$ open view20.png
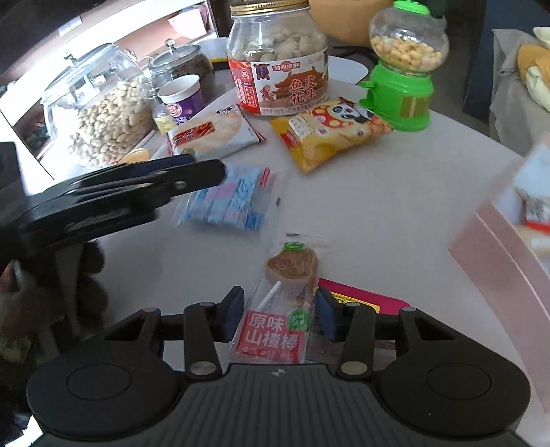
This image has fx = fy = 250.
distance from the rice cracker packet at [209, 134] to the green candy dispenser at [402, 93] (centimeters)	20.8
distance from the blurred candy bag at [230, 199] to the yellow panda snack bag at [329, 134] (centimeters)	10.4
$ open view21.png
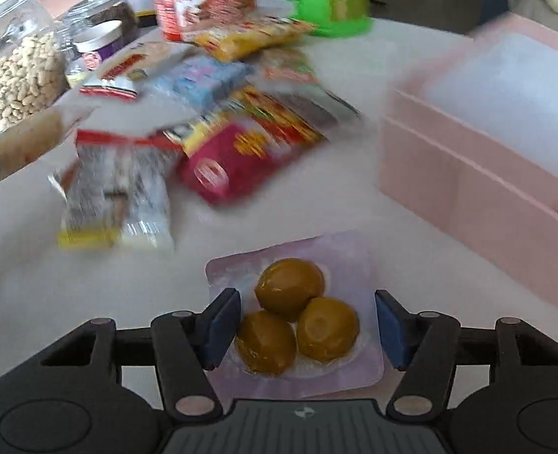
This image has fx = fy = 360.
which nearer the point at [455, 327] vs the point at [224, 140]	point at [455, 327]
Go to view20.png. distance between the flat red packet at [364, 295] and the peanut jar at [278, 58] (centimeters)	22.7
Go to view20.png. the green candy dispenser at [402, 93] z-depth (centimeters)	21.5
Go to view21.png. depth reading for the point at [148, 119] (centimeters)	27.7
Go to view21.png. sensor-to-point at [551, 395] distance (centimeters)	4.8
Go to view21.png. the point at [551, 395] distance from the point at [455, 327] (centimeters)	3.6
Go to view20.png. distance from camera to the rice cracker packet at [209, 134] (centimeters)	25.0
